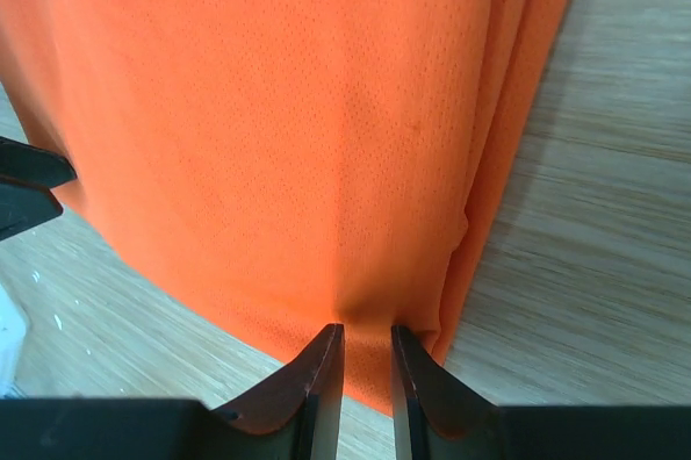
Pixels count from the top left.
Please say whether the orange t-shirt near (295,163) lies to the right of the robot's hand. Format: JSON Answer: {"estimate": false}
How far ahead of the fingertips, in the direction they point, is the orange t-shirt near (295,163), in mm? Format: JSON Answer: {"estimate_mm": 29}
